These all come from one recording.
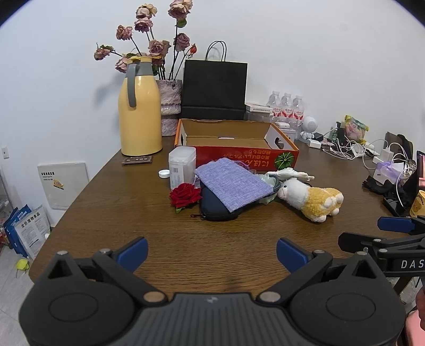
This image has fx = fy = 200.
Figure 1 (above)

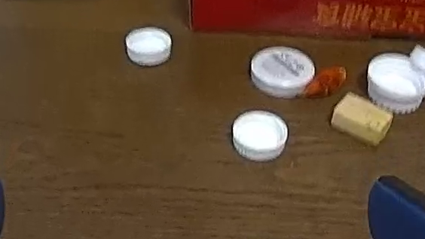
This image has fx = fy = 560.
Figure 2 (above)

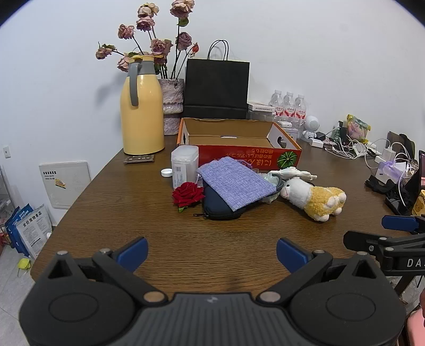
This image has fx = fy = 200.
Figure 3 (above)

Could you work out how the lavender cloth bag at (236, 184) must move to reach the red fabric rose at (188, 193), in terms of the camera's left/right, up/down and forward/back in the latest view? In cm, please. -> Left 8.6 centimeters / down 1.7 centimeters / back 1.0 centimeters.
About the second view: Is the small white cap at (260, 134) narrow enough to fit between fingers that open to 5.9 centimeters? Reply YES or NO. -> YES.
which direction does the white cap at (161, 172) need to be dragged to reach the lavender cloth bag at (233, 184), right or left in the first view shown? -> Right.
